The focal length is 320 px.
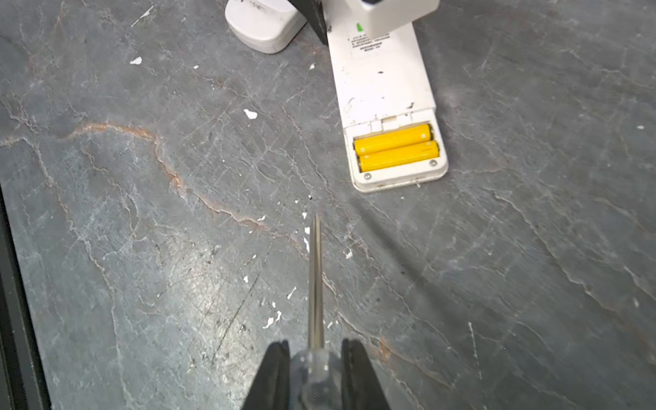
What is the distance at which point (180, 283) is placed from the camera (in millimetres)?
198

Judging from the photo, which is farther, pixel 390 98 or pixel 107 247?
pixel 107 247

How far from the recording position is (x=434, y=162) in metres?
0.181

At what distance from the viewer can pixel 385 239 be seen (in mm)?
187

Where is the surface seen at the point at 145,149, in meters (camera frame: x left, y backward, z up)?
(0.132, -0.225, 0.038)

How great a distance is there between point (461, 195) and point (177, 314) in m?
0.177

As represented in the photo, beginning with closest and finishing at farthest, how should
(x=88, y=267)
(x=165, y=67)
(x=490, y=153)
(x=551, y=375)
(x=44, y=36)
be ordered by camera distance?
1. (x=551, y=375)
2. (x=490, y=153)
3. (x=88, y=267)
4. (x=165, y=67)
5. (x=44, y=36)

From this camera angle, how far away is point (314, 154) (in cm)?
20.6

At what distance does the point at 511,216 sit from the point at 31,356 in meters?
0.295

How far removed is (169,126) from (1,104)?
0.561ft

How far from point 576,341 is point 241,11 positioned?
0.880 ft

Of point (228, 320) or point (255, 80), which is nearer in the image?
point (228, 320)

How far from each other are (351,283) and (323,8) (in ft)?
0.560

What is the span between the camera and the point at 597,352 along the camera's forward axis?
0.162 m

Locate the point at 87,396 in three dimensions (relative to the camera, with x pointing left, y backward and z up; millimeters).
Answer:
(140, -191, -103)

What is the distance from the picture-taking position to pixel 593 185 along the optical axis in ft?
0.585

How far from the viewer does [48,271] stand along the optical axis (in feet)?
0.702

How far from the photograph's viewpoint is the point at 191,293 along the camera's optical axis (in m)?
0.196

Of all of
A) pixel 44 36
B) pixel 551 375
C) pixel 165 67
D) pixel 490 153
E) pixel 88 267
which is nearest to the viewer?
pixel 551 375

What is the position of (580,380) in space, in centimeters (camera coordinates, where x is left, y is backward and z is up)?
(-11.5, -16.1, -7.4)

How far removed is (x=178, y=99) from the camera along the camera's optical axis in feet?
0.762

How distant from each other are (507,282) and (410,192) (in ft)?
0.211

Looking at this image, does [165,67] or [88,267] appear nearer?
[88,267]
